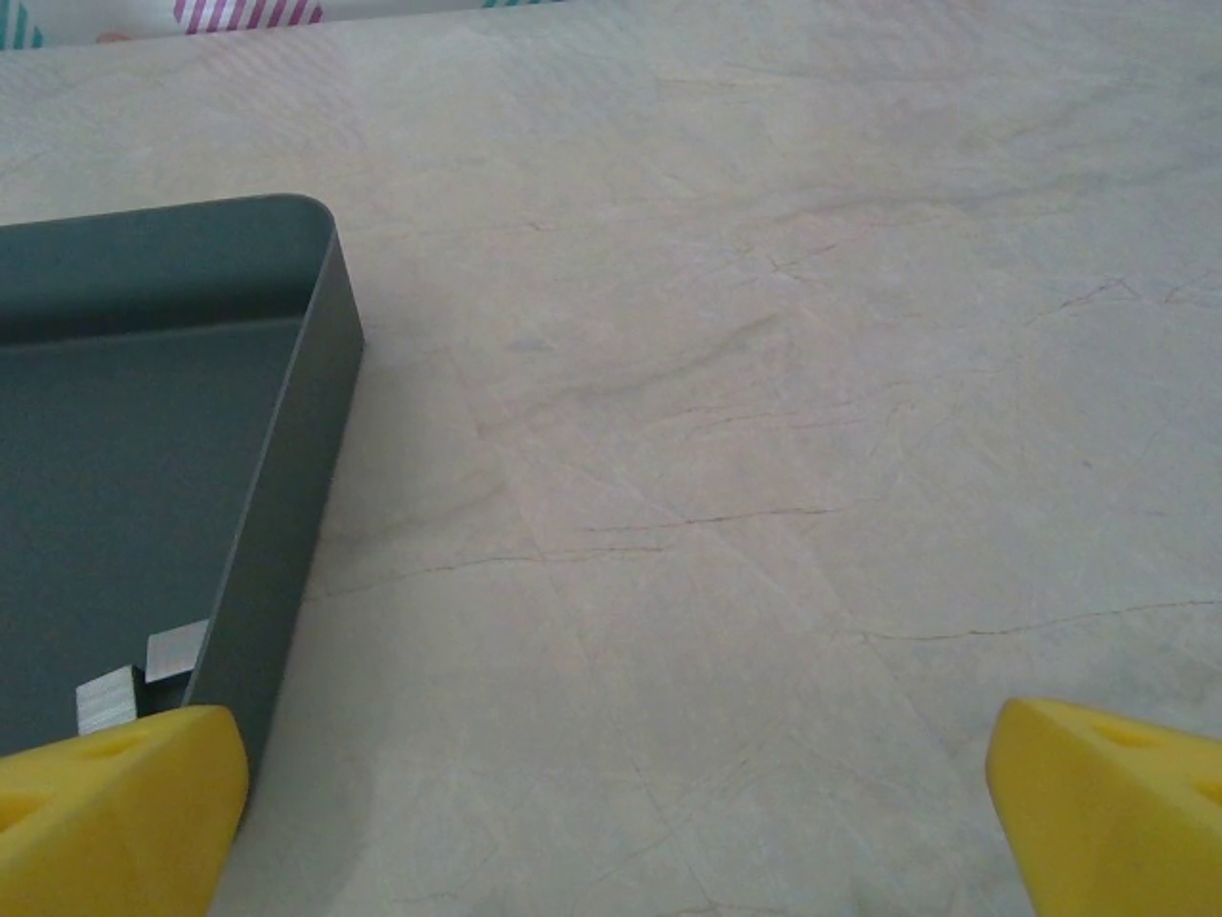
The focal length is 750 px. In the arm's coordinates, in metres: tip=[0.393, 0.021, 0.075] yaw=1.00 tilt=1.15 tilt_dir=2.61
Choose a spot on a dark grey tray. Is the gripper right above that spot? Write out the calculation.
Dark grey tray: pixel (180, 342)
Where the gripper would land: (645, 858)
Error right in the image ≈ -0.149 m
Error up in the image ≈ 0.155 m
Image right, in the arm's axes = (cos(yaw), sin(yaw)) = (cos(1.00), sin(1.00)) = (0.540, 0.841)
Image up, in the arm's axes = (-sin(yaw), cos(yaw)) = (-0.841, 0.540)
Move = error right × image right + error up × image up = -0.149 × (0.540, 0.841) + 0.155 × (-0.841, 0.540) = (-0.211, -0.042) m
Goal = tip + move = (0.393, 0.021) + (-0.211, -0.042) = (0.182, -0.021) m
Distance to move = √((-0.211)² + (-0.042)²) = 0.215 m
Lined up (within 0.02 m)? 0.215 ≥ 0.02, so no
